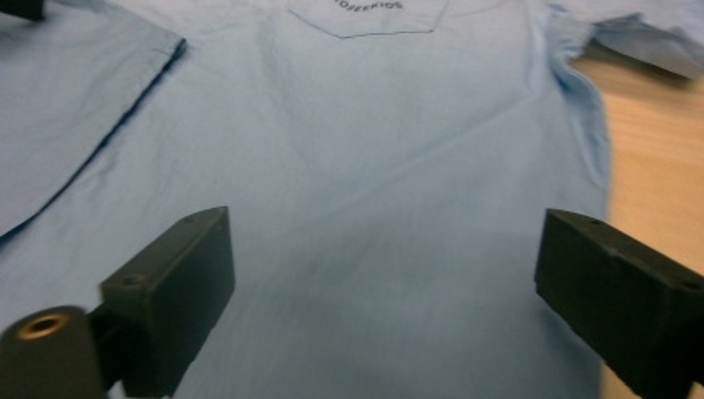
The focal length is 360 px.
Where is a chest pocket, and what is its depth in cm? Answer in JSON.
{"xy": [347, 19], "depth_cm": 20.4}
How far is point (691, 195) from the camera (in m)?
0.14
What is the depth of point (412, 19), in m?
0.20
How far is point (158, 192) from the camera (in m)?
0.15
